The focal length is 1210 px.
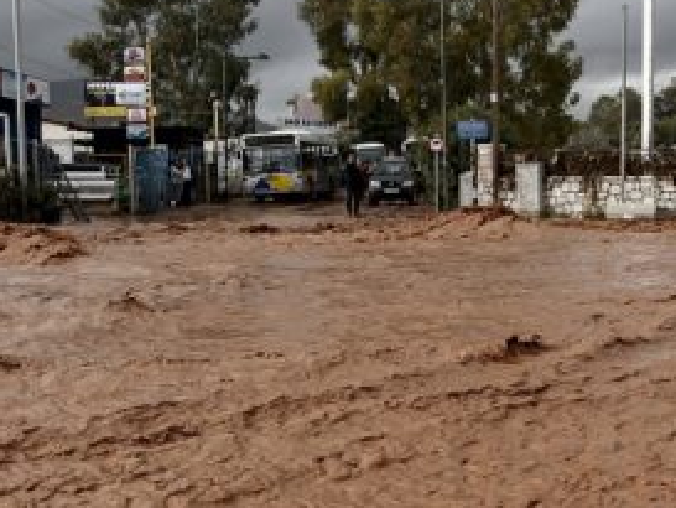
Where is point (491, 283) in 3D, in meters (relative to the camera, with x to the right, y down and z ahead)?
(1.68, 0.32, 13.16)

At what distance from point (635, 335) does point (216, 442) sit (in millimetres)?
4189

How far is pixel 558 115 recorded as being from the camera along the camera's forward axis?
48305mm

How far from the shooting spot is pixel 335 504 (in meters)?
4.61

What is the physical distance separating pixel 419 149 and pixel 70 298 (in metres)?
37.8

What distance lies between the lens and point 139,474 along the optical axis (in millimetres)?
5030

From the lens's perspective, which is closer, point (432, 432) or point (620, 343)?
point (432, 432)

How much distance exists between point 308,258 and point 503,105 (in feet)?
106

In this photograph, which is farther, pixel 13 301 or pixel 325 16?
pixel 325 16

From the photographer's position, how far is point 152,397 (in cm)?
654

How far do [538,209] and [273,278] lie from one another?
62.3 feet

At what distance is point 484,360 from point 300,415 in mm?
1874

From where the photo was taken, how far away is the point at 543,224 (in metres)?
26.0

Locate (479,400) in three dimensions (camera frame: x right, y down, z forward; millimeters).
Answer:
(761, 784, 6456)

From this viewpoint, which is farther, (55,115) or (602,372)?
(55,115)

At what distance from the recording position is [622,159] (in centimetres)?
3052

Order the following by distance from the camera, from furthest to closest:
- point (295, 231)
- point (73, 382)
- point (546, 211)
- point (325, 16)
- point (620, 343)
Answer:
point (325, 16) → point (546, 211) → point (295, 231) → point (620, 343) → point (73, 382)

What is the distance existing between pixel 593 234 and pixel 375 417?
17.4 m

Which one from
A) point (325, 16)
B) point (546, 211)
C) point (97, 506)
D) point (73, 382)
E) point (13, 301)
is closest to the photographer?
point (97, 506)

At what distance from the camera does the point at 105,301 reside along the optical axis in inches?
438

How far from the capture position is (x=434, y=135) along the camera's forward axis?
161ft

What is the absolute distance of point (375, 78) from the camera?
168ft

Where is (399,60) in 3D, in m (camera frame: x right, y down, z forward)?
(2.52, -7.50, 48.85)
